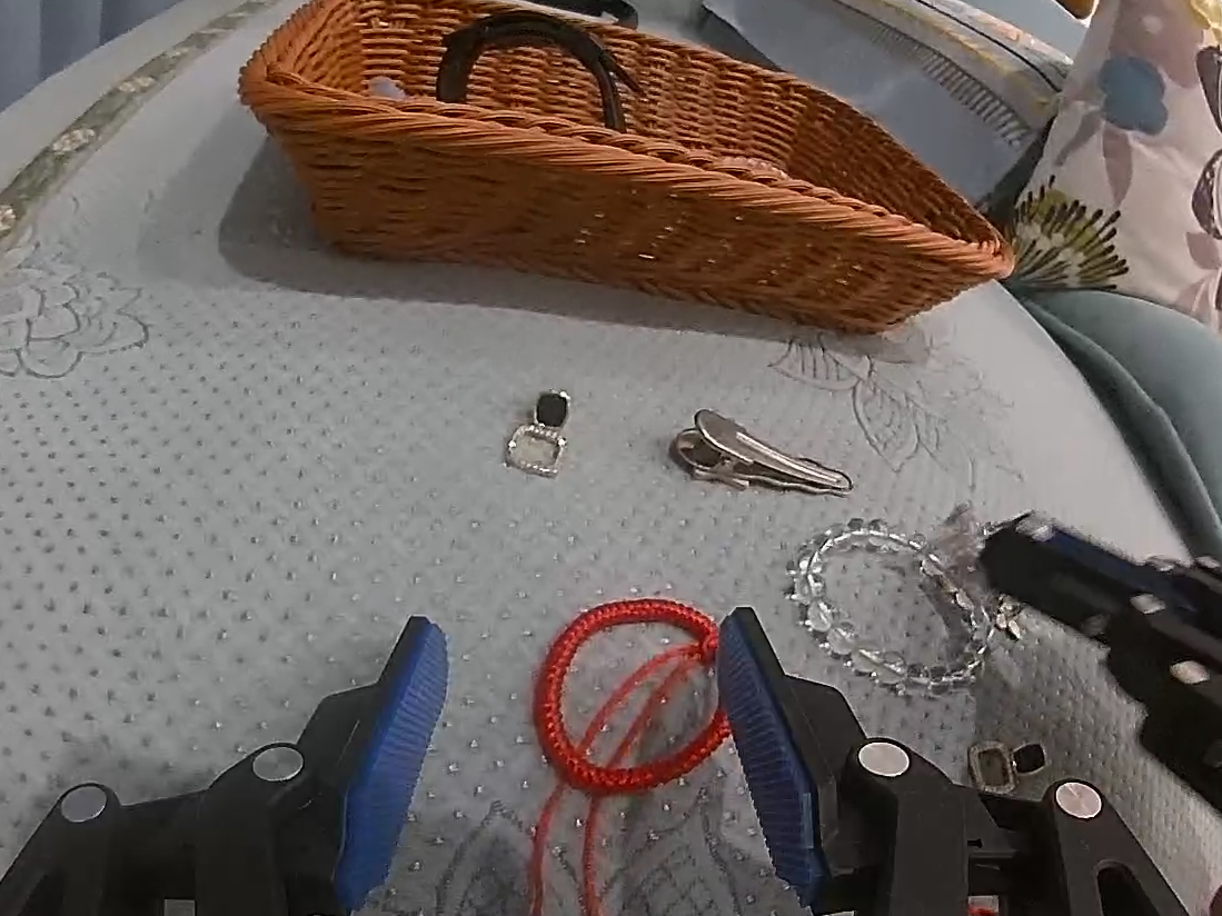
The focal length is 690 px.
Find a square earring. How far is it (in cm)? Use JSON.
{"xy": [539, 437], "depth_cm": 17.6}
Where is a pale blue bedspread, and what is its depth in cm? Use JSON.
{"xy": [139, 504], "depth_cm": 12.9}
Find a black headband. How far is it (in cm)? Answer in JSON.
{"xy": [530, 30], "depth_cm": 19.0}
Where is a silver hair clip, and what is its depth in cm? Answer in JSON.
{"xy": [753, 455], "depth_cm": 18.2}
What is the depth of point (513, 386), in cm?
18.6
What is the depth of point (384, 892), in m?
0.094
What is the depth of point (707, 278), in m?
0.233
